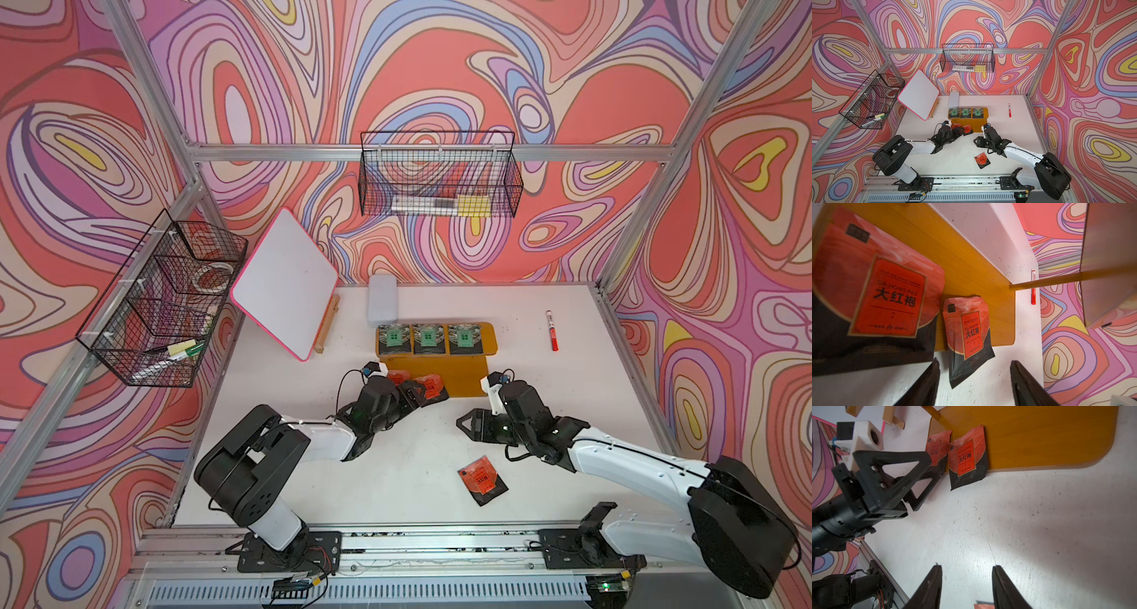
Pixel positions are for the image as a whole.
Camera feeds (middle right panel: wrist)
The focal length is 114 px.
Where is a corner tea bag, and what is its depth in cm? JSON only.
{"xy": [873, 287], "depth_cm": 7.5}
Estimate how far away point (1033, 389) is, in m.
0.064
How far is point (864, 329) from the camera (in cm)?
7.0
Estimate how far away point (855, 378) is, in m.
0.075
